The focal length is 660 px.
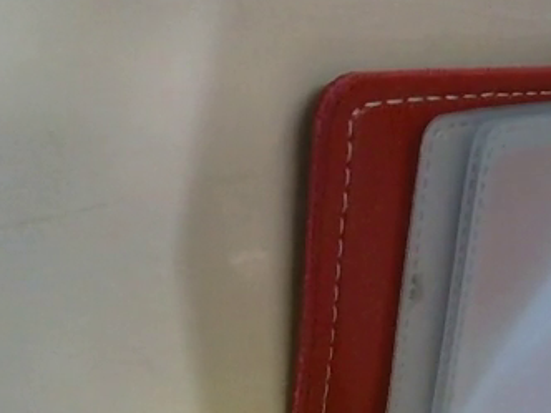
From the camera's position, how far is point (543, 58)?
0.091 metres

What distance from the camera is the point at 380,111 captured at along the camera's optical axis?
0.234ft

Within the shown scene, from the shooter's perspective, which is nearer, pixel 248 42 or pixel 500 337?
pixel 248 42

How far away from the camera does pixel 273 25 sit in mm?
67

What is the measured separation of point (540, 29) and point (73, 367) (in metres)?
0.073

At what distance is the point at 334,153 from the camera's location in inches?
2.79

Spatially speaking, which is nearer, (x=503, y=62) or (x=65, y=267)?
(x=65, y=267)

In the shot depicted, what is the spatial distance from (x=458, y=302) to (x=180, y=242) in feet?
0.125

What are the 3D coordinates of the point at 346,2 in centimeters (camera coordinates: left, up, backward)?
(-0.8, 2.2, -7.1)

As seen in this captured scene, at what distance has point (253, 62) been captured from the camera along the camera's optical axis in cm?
6.8

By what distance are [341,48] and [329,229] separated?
0.020m

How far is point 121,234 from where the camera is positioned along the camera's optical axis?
0.066 meters

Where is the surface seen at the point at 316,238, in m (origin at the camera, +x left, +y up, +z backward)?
(-0.005, -0.004, -0.074)

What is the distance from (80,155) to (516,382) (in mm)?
74

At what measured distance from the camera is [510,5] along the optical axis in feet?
0.276

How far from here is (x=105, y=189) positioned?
0.209 feet

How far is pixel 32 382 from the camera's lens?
6.6 cm

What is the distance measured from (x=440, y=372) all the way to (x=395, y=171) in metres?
0.031

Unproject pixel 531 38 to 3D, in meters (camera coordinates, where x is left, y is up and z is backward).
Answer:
(-0.036, 0.023, -0.089)
